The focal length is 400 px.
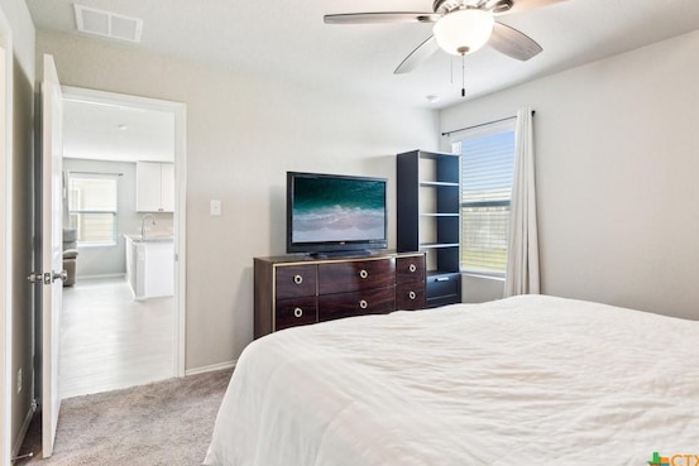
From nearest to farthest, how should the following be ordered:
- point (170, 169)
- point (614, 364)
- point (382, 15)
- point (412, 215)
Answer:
point (614, 364) → point (382, 15) → point (412, 215) → point (170, 169)

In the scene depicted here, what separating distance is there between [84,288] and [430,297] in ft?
21.0

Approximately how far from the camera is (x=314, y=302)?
3201 millimetres

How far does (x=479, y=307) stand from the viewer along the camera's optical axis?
2251mm

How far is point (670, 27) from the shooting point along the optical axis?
99.4 inches

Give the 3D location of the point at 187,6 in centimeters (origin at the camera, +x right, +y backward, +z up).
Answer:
(-95, -230, 133)

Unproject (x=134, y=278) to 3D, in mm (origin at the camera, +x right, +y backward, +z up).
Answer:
(-3477, -6478, -730)

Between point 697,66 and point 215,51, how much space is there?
3338 mm

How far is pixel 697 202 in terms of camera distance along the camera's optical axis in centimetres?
262

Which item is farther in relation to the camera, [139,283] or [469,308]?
[139,283]

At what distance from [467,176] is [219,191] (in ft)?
8.68

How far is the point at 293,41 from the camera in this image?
2.75 meters

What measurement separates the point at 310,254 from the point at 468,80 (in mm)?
2130

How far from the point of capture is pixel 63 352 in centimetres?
373

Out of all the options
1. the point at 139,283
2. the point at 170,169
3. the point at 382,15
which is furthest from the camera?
the point at 170,169

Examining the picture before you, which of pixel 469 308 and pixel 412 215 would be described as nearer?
pixel 469 308

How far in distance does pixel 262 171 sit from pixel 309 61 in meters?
1.01

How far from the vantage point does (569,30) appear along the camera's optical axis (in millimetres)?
2598

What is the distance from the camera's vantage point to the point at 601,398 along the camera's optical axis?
1.13 meters

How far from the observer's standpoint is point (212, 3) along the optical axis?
7.40ft

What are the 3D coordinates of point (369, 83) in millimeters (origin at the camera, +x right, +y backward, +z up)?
(189, -3643, 1389)

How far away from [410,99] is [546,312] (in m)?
2.76

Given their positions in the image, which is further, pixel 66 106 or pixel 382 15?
pixel 66 106
